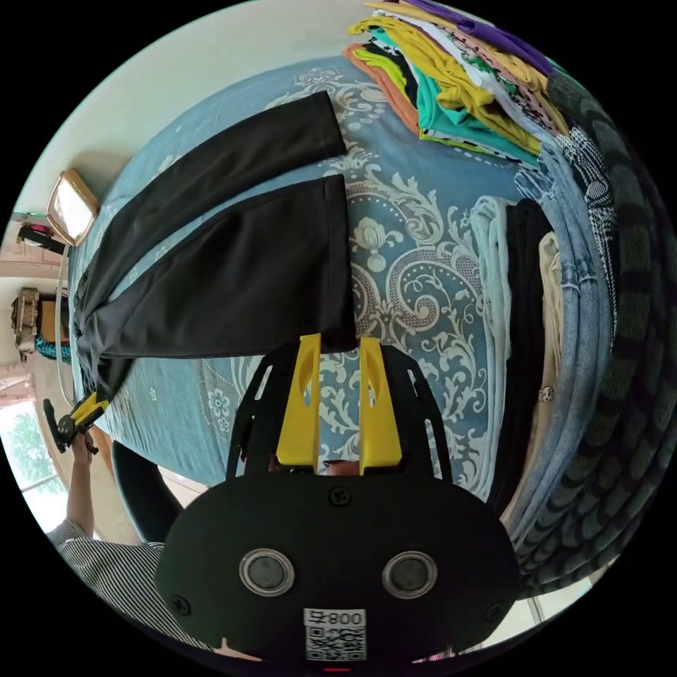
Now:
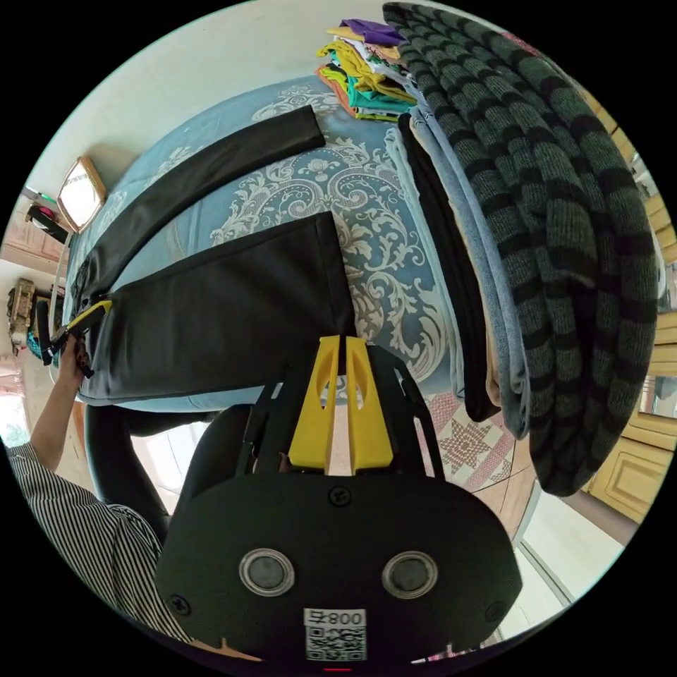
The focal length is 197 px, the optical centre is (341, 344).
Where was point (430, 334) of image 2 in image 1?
[466, 473]
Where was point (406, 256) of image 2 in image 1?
[468, 402]
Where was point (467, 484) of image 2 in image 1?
hidden
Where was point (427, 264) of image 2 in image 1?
[486, 409]
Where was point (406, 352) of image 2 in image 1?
hidden
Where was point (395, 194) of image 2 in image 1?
[473, 308]
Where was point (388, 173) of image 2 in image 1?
[468, 262]
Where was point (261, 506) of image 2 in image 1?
on the gripper
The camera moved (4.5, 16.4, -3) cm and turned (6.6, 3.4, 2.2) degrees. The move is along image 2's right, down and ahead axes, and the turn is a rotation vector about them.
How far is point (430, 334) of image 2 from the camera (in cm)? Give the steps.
Match in image 1: (466, 473)
Lens distortion: too large to triangulate
Estimated depth ≈ 18.5 cm
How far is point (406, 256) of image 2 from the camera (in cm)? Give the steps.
Match in image 1: (468, 402)
Lens distortion: too large to triangulate
Estimated depth ≈ 19.2 cm
